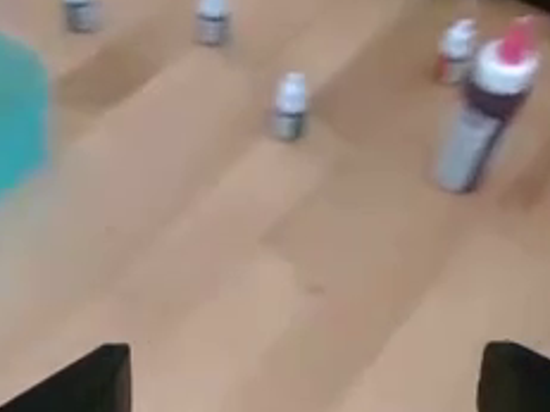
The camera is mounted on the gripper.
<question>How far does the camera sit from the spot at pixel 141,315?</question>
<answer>41.9 cm.</answer>
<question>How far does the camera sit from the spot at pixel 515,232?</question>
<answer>47.7 cm.</answer>
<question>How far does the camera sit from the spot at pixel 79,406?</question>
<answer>7.9 cm.</answer>
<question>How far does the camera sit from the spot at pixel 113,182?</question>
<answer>47.4 cm.</answer>
